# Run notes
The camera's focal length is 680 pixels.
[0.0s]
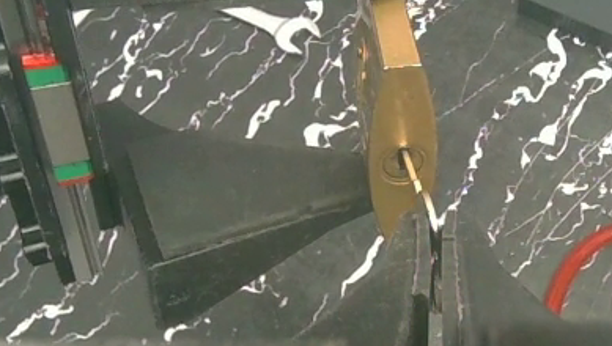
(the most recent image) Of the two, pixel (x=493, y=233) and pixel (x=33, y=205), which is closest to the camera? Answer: pixel (x=33, y=205)
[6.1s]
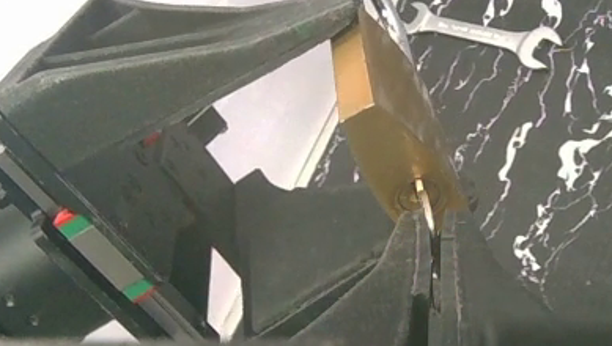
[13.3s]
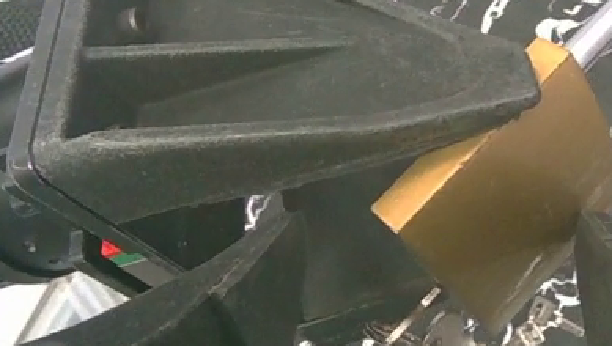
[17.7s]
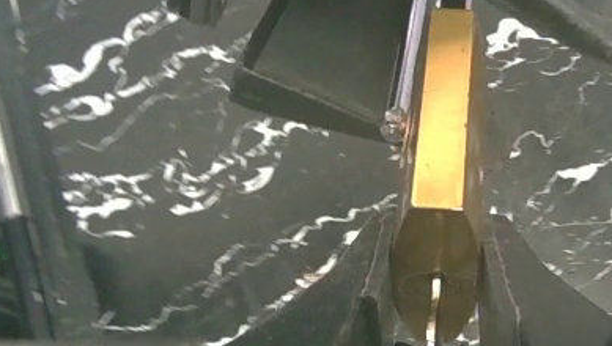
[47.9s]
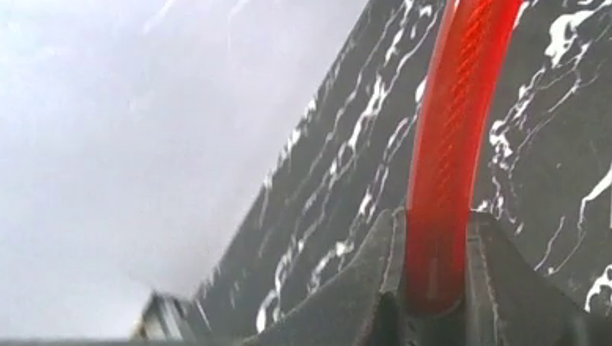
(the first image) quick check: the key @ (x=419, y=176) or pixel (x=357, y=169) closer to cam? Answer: the key @ (x=419, y=176)
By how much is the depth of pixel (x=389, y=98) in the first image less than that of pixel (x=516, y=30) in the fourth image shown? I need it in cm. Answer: 35.5 cm
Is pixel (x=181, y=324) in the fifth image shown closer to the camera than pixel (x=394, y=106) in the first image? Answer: no
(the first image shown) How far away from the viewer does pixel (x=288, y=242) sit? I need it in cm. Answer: about 19.6 cm
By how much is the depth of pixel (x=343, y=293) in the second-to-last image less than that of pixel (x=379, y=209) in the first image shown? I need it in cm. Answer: 7.9 cm
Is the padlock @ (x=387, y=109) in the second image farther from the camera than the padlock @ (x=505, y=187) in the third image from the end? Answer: yes
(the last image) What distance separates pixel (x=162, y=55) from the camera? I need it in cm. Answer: about 66.7 cm
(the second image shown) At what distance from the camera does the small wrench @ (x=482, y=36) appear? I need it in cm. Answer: about 58.4 cm
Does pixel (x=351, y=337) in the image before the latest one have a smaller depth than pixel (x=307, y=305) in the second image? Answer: yes
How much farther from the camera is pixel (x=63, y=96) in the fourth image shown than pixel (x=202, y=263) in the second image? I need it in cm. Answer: 36.5 cm
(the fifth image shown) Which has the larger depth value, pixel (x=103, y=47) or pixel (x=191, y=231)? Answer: pixel (x=191, y=231)
